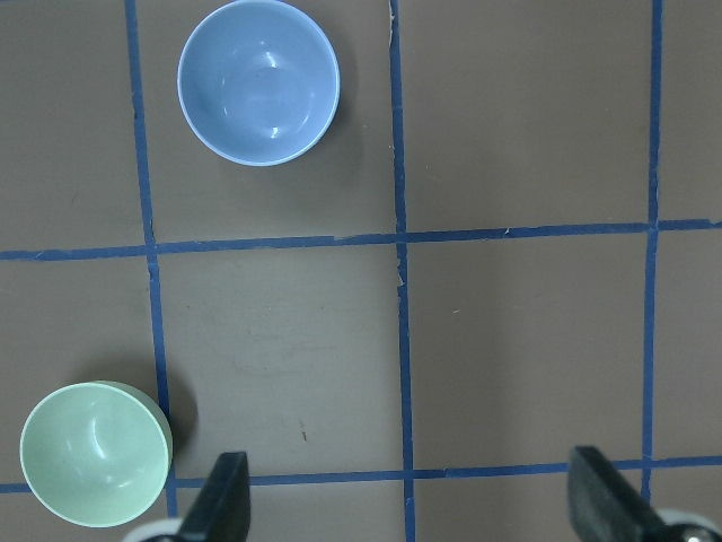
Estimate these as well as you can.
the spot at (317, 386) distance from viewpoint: 52 cm
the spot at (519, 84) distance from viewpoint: 49 cm
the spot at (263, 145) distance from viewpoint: 47 cm
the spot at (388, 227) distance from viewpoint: 50 cm
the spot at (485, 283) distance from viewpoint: 51 cm
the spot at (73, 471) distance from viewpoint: 51 cm
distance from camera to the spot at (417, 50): 49 cm
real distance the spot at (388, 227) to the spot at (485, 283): 11 cm
